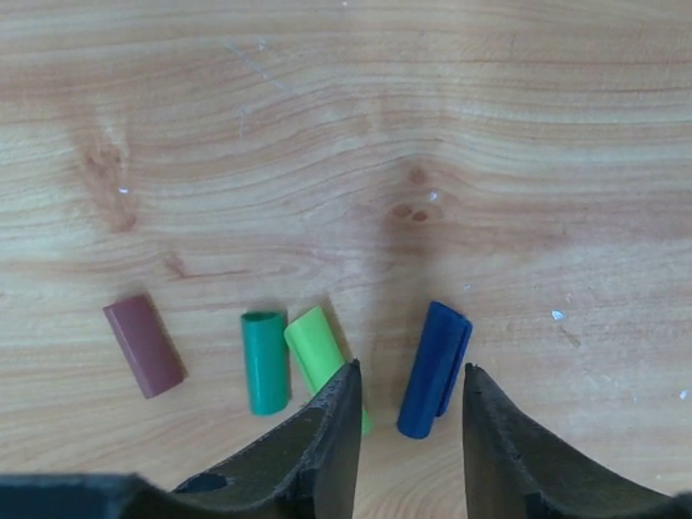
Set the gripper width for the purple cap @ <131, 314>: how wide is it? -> Somewhere near 0.5 inches.
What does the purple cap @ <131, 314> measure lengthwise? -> It comes to about 1.2 inches.
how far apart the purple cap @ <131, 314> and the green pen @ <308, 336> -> About 2.1 inches apart.
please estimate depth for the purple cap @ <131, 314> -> Roughly 6.5 inches.
